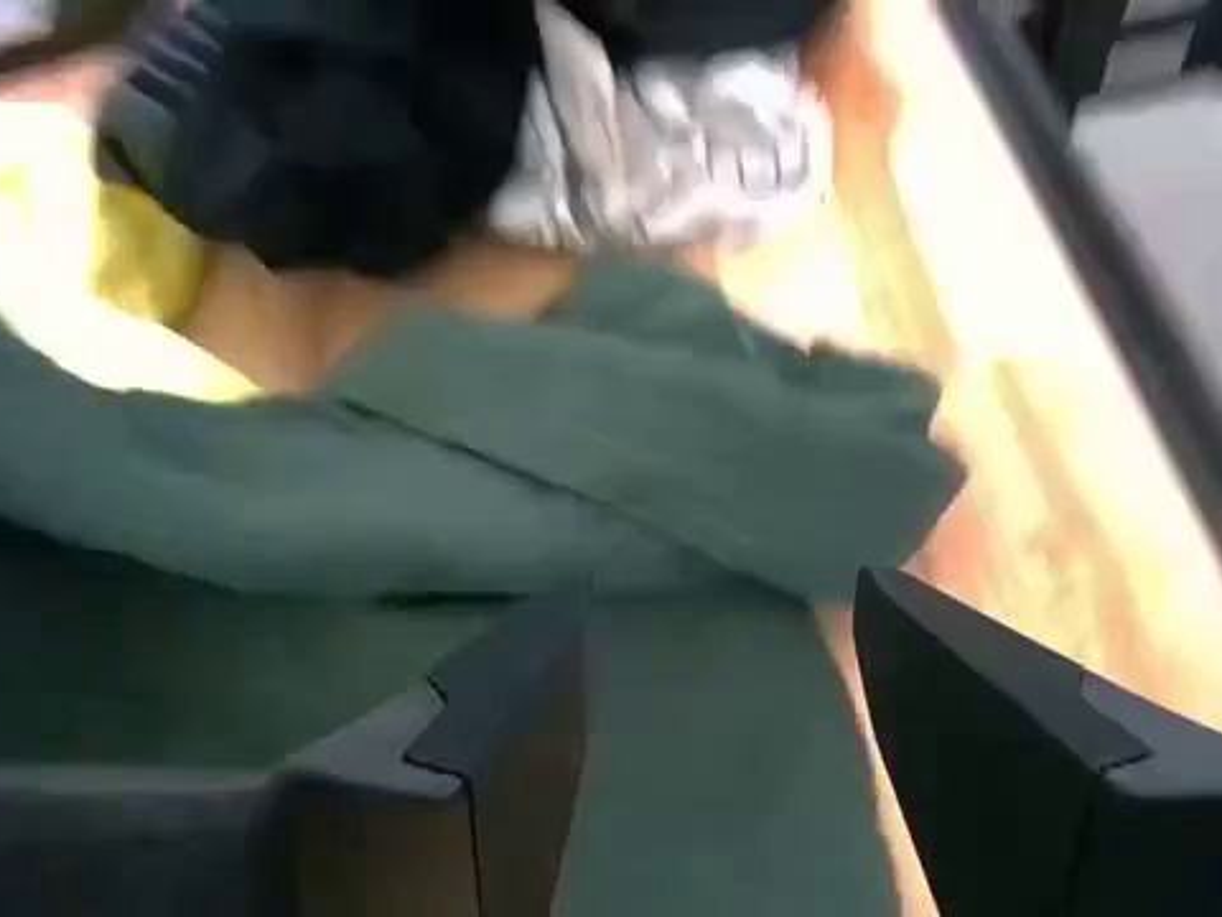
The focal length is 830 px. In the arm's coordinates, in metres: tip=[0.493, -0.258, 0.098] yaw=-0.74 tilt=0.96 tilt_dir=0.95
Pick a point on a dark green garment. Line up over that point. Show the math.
Dark green garment: at (151, 645)
Where the gripper would land: (772, 759)
Error right in the picture ≈ -0.126 m
Error up in the picture ≈ 0.021 m
Picture right, in the arm's axes = (cos(yaw), sin(yaw)) = (cos(-0.74), sin(-0.74)) = (0.738, -0.674)
Picture up, in the arm's axes = (-sin(yaw), cos(yaw)) = (0.674, 0.738)
Move = error right * picture right + error up * picture up = -0.126 * (0.738, -0.674) + 0.021 * (0.674, 0.738) = (-0.079, 0.100) m
Goal = tip + move = (0.493, -0.258) + (-0.079, 0.100) = (0.414, -0.158) m
Length of the move = sqrt((-0.079)^2 + 0.100^2) = 0.127 m
Lined up already (within 0.02 m)? 0.127 >= 0.02, so no
